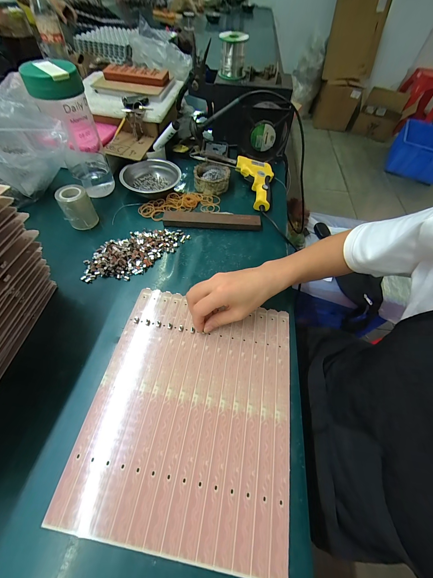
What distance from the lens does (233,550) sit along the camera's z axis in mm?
214

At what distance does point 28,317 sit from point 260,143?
61.7 cm

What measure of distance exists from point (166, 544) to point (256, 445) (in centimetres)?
12.3

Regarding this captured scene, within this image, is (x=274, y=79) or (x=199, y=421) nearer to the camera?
(x=199, y=421)

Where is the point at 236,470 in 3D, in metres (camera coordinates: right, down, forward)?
(0.022, 0.199, 0.244)

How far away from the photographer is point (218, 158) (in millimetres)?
534

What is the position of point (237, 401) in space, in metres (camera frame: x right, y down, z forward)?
(0.025, 0.141, 0.280)

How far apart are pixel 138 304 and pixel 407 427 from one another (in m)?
0.35

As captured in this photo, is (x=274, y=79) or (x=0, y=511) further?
(x=274, y=79)

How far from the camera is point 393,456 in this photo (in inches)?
8.00

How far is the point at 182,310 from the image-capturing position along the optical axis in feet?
1.15

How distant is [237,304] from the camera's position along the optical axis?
0.939 feet

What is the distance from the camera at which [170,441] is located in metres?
0.26

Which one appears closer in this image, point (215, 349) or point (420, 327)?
point (420, 327)

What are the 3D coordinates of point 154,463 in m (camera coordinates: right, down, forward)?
(-0.068, 0.192, 0.244)

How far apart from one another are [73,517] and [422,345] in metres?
0.38

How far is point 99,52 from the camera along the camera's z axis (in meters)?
0.94

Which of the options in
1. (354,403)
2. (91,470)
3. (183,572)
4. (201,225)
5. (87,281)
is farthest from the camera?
(201,225)

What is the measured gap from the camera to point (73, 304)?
0.35 meters

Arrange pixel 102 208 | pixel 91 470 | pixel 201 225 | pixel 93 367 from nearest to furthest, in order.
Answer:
pixel 91 470 < pixel 93 367 < pixel 201 225 < pixel 102 208

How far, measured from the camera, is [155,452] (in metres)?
0.25

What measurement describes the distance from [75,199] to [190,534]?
497 millimetres

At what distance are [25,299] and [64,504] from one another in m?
0.24
